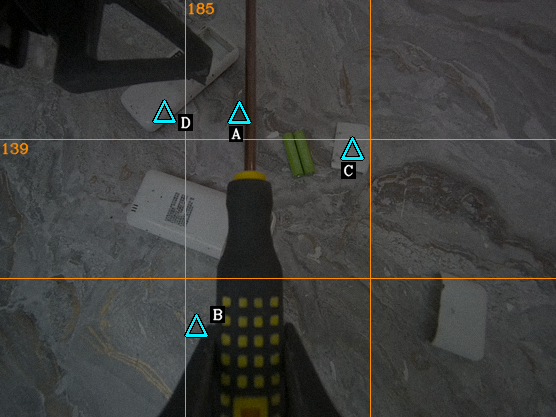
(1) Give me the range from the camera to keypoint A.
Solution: 24.6 cm.
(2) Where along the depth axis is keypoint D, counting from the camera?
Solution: 22.3 cm.
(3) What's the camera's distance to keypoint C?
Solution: 23.6 cm.
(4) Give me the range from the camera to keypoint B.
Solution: 19.0 cm.
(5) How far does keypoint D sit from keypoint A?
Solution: 7.7 cm.
